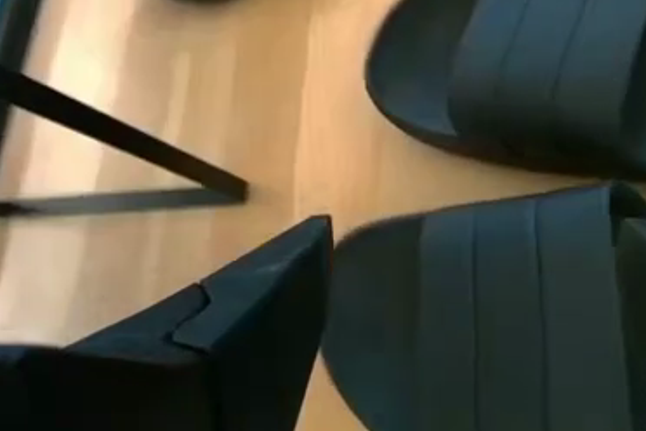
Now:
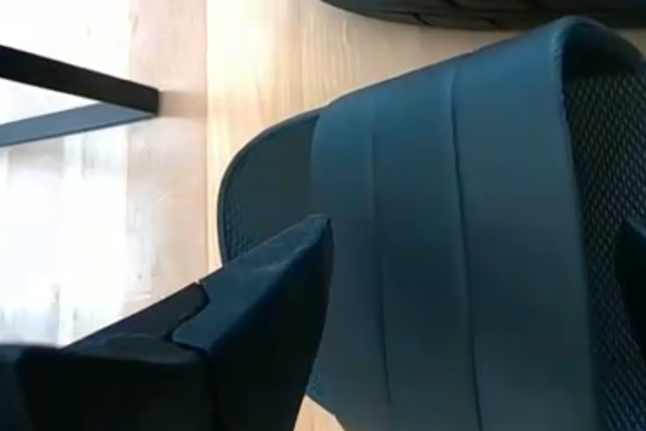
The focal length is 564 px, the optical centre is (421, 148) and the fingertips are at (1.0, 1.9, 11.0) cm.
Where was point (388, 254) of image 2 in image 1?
[484, 327]
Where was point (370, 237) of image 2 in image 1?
[470, 315]
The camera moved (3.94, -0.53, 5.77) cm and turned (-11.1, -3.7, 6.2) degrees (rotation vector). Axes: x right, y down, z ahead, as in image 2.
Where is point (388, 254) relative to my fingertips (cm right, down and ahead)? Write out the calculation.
In image 1: (484, 327)
Lens distortion: small
Corrected for the turn = (484, 327) rotated by (11.1, 3.7, -6.2) degrees = (531, 204)
Shift in x = 531 - 388 = 143 px
Pixels from centre = 531 - 421 = 110 px
Depth = (focal length * move right - pixels from centre * move ahead) / shift = (564 * 3.94 - 110 * 5.77) / 143 = (2222.16 - 634.7) / 143 = 1587.46 / 143 = 11.1 cm
Right of the camera = (x - centre x) * depth / focal length = (388 - 421) * 11.1 / 564 = -0.6 cm
Down from the camera = (y - centre y) * depth / focal length = (254 - 148) * 11.1 / 564 = 2.1 cm
Offset = (right, down, depth) - fingertips = (-0.6, 2.1, 11.1) - (1.0, 1.9, 11.0) = (-1.6, 0.2, 0.1) cm
Between the fingers? yes
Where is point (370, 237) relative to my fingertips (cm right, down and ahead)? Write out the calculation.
In image 1: (470, 315)
Lens distortion: small
Corrected for the turn = (470, 315) rotated by (11.1, 3.7, -6.2) degrees = (516, 194)
Shift in x = 516 - 370 = 146 px
Pixels from centre = 516 - 421 = 95 px
Depth = (focal length * move right - pixels from centre * move ahead) / shift = (564 * 3.94 - 95 * 5.77) / 146 = (2222.16 - 548.15) / 146 = 1674.01 / 146 = 11.5 cm
Right of the camera = (x - centre x) * depth / focal length = (370 - 421) * 11.5 / 564 = -1.0 cm
Down from the camera = (y - centre y) * depth / focal length = (237 - 148) * 11.5 / 564 = 1.8 cm
Offset = (right, down, depth) - fingertips = (-1.0, 1.8, 11.5) - (1.0, 1.9, 11.0) = (-2.0, -0.1, 0.5) cm
Between the fingers? maybe
